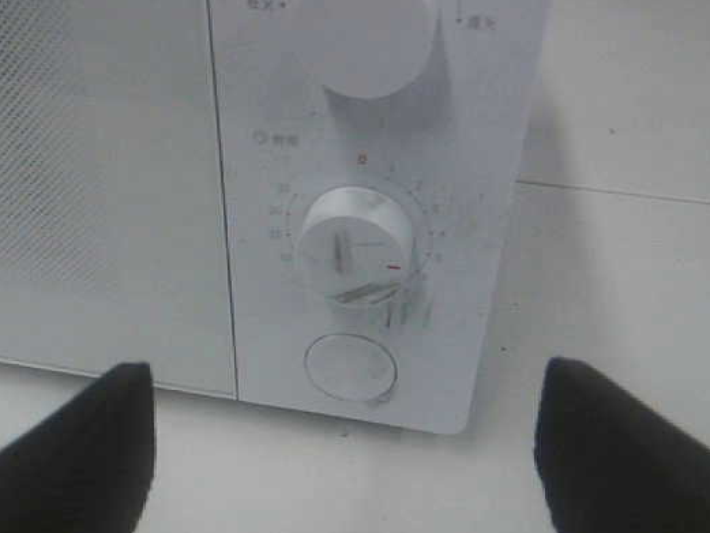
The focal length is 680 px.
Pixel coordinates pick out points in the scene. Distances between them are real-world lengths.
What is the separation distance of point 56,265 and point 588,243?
31.5 centimetres

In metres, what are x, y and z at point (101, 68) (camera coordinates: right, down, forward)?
(-0.077, -0.060, 0.205)

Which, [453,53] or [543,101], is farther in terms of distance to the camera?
[543,101]

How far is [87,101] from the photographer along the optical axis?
8.37 inches

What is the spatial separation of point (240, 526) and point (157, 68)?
167 millimetres

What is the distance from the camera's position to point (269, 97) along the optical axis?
7.90 inches

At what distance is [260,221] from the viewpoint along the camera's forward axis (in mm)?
228

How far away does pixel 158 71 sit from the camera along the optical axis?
0.202 m

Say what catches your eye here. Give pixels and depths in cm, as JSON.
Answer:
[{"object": "round button", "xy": [350, 370], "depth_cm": 26.2}]

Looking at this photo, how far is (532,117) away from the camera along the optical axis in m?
0.575

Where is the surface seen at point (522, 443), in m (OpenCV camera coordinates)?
(0.072, 0.076, 0.300)

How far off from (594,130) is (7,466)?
55.5cm

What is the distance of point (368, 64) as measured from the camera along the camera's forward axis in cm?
17.3

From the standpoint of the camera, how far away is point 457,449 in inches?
11.57

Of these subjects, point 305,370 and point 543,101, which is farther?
point 543,101

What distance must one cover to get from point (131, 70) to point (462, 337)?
14.1 centimetres

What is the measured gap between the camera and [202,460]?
0.922 feet

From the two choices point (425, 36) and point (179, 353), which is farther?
point (179, 353)
